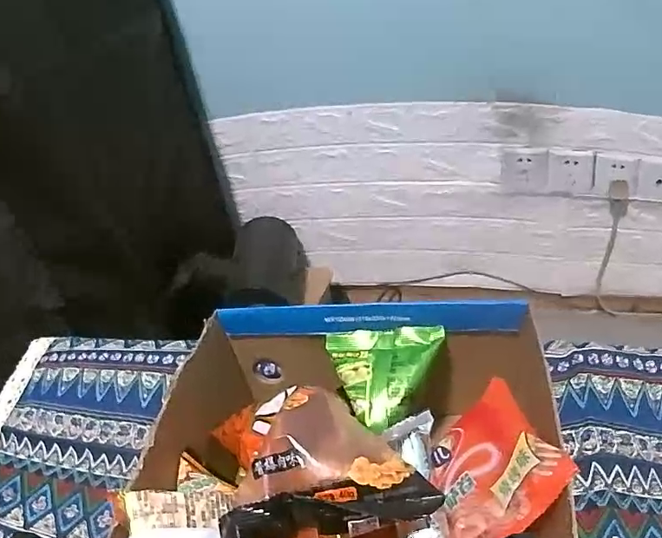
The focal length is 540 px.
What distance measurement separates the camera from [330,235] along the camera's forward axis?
104.0 cm

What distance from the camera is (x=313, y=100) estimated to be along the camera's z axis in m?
0.883

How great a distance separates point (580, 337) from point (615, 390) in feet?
2.027

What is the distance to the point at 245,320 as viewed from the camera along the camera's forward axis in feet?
1.252

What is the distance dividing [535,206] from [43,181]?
784mm

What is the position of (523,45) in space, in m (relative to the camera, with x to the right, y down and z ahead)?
(0.307, -0.365, 0.758)

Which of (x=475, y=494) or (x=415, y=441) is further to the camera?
(x=415, y=441)

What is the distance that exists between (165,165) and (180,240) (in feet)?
0.418

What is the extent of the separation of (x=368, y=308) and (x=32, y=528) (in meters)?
0.335

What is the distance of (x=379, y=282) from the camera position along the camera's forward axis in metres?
1.085

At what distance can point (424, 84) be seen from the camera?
833mm

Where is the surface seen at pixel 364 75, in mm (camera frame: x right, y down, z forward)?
(61, -322, 843)

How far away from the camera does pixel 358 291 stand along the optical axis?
110.0 cm

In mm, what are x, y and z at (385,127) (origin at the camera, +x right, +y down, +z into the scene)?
(96, -245, 891)

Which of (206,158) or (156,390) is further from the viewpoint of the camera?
(206,158)

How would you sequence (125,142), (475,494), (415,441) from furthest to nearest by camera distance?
(125,142), (415,441), (475,494)

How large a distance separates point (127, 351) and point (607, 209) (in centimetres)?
83.3

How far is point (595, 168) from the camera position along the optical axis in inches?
33.40

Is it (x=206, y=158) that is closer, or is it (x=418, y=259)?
(x=206, y=158)

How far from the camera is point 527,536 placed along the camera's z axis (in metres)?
0.095

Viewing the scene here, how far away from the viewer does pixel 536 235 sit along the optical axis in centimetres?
95.0

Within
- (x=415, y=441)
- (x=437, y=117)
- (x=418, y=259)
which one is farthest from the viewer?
(x=418, y=259)

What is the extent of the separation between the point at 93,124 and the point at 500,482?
24.37 inches
